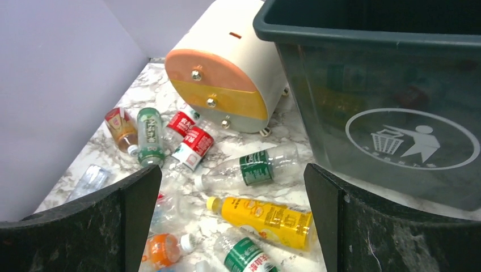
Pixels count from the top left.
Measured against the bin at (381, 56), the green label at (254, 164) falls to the left in the image.
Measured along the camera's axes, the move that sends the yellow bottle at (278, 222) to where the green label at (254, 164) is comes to 0.034 meters to the left, 0.087 meters up and 0.081 meters forward.
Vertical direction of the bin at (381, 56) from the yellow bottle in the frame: up
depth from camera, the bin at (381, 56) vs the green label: closer
